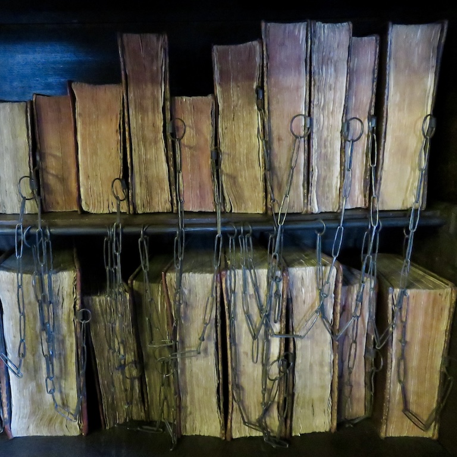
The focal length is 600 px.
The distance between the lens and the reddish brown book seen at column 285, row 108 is 1053 millimeters.
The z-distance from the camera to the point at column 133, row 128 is 1084 millimeters.
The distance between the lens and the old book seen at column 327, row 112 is 1056 millimeters.
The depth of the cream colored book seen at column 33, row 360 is 1146 millimeters.
